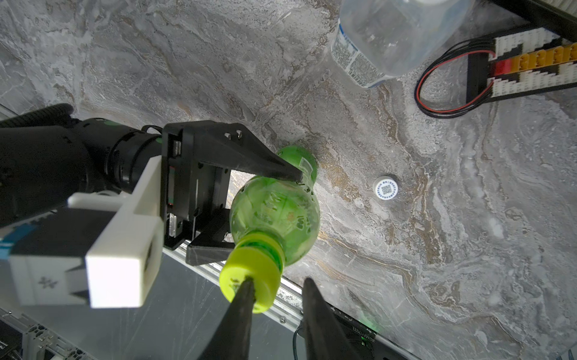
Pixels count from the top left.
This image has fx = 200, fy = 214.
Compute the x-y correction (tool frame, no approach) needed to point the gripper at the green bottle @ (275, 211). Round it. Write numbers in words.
Left by zero centimetres and up by one centimetre
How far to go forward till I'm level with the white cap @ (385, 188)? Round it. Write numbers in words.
Eighteen centimetres
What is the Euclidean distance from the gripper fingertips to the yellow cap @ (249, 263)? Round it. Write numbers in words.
Two centimetres
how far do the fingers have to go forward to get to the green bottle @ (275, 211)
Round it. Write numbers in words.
Five centimetres
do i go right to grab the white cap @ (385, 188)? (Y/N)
Y
